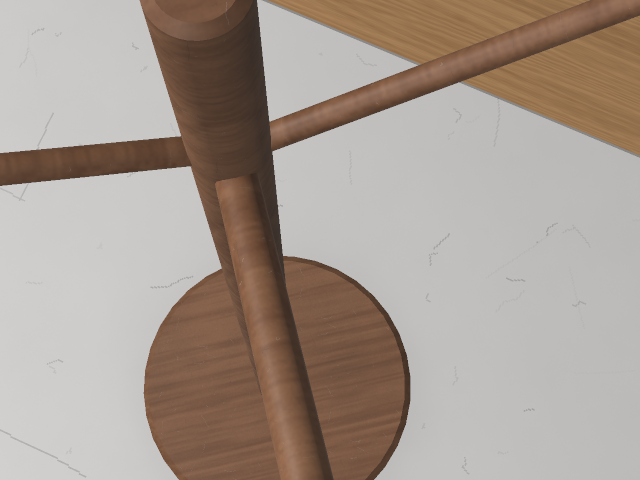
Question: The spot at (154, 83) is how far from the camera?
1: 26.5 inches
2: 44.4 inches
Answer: 1

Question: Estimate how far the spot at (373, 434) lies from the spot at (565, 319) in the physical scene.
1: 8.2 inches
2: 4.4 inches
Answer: 2

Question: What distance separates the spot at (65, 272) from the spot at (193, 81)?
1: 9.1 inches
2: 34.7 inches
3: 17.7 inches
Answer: 3

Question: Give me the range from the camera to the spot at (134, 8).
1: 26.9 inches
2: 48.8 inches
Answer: 1

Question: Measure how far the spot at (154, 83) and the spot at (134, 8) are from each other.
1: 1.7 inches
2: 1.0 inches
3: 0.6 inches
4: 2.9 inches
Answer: 1

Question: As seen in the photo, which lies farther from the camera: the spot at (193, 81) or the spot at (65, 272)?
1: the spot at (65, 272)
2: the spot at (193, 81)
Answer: 1

